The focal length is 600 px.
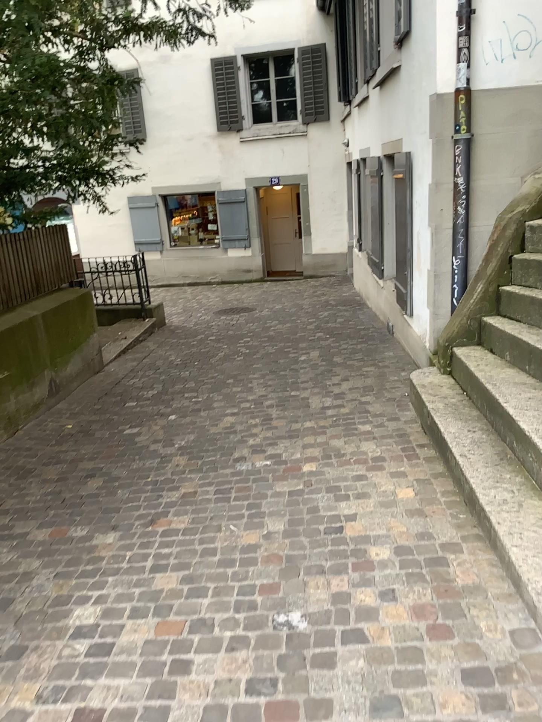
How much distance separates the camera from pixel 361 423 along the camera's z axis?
4121mm

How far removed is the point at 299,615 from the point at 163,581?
648 mm

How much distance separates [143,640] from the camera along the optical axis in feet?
7.22

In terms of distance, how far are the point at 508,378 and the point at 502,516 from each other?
119cm

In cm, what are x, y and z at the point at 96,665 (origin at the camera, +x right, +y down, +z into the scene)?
(-61, 110, 210)

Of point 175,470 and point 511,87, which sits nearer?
point 175,470

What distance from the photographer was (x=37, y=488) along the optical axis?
366 cm

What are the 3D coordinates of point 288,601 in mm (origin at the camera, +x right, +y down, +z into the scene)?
(71, 963, 2330)

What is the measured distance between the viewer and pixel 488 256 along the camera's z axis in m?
4.16

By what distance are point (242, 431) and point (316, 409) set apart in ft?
2.07

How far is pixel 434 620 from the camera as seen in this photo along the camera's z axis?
6.97 feet

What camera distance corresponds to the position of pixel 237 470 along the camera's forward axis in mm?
3582

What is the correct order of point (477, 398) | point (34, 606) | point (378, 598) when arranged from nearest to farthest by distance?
point (378, 598)
point (34, 606)
point (477, 398)

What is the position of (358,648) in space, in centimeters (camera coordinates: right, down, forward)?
(30, 100, 204)

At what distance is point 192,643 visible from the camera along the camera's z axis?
216 cm

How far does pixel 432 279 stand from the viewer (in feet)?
15.1

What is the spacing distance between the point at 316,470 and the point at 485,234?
2268mm

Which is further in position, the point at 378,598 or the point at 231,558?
the point at 231,558

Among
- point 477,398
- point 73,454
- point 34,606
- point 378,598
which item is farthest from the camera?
point 73,454

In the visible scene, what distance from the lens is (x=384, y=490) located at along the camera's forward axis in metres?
3.12

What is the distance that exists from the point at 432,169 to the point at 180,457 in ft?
9.07

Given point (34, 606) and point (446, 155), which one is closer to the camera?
point (34, 606)

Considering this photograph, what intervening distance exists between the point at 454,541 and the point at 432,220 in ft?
8.86
